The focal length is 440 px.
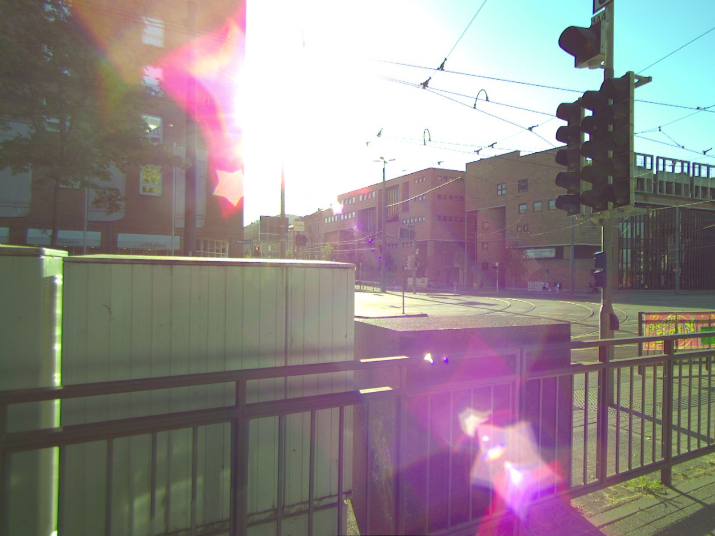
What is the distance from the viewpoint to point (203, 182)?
22.8m

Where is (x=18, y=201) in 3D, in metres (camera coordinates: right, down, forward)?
(-14.40, -2.73, 19.91)

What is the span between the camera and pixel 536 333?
454 inches

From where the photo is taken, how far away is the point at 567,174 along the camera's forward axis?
16.8 feet

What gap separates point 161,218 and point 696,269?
7308 centimetres

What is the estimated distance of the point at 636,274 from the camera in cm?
6213

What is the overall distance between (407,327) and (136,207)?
64.7ft

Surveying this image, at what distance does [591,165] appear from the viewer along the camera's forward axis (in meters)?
4.74

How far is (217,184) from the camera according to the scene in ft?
90.9

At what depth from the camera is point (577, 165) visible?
5.11 m

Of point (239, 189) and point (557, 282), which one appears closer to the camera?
point (239, 189)

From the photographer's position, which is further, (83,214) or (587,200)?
(83,214)

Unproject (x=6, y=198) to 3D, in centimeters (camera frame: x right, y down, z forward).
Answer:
(-1473, -282, 1965)

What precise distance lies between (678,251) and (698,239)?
13.3 metres

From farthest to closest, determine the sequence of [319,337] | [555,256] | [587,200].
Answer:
[555,256], [319,337], [587,200]

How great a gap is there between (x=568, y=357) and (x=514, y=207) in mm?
64082

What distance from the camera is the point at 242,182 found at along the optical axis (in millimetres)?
28167

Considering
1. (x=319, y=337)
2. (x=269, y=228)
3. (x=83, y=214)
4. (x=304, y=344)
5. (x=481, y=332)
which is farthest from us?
(x=269, y=228)

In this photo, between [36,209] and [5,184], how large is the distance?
4.63m

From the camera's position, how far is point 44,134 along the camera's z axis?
12.2m

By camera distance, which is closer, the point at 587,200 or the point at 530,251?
the point at 587,200

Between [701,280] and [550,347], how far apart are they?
73229mm

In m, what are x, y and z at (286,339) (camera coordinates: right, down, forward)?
(-1.70, 1.64, 10.72)
